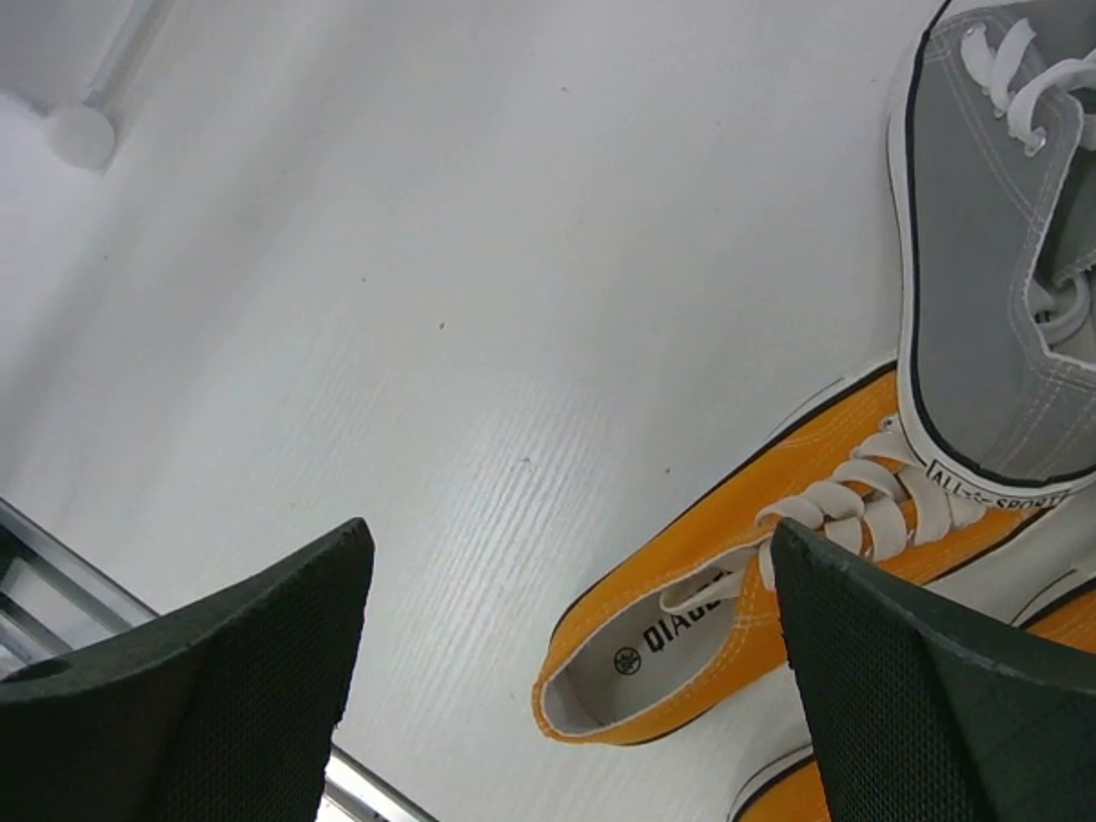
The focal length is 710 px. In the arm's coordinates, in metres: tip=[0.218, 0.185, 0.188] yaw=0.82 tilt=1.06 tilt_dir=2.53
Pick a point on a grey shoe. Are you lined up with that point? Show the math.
Grey shoe: pixel (1026, 131)
Going straight down, the gripper lands at: (654, 550)
Offset right in the picture ≈ 0.128 m
Offset up in the picture ≈ 0.129 m
Picture right, in the arm's axes = (cos(yaw), sin(yaw)) = (cos(0.82), sin(0.82)) = (0.682, 0.731)
Picture up, in the arm's axes = (-sin(yaw), cos(yaw)) = (-0.731, 0.682)
Move = offset right × picture right + offset up × picture up = 0.128 × (0.682, 0.731) + 0.129 × (-0.731, 0.682) = (-0.007, 0.182) m
Goal = tip + move = (0.218, 0.185) + (-0.007, 0.182) = (0.211, 0.367) m
Distance to move = √((-0.007)² + 0.182²) = 0.182 m
Lined up (within 0.02 m)? 0.182 ≥ 0.02, so no
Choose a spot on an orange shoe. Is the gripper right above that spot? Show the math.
Orange shoe: pixel (675, 630)
Going straight down, the gripper lands at: (654, 550)
Offset right in the picture ≈ 0.005 m
Offset up in the picture ≈ -0.033 m
Picture right, in the arm's axes = (cos(yaw), sin(yaw)) = (cos(0.82), sin(0.82)) = (0.682, 0.731)
Picture up, in the arm's axes = (-sin(yaw), cos(yaw)) = (-0.731, 0.682)
Move = offset right × picture right + offset up × picture up = 0.005 × (0.682, 0.731) + (-0.033) × (-0.731, 0.682) = (0.028, -0.019) m
Goal = tip + move = (0.218, 0.185) + (0.028, -0.019) = (0.246, 0.166) m
Distance to move = √(0.028² + (-0.019)²) = 0.034 m
Lined up (within 0.02 m)? 0.034 ≥ 0.02, so no
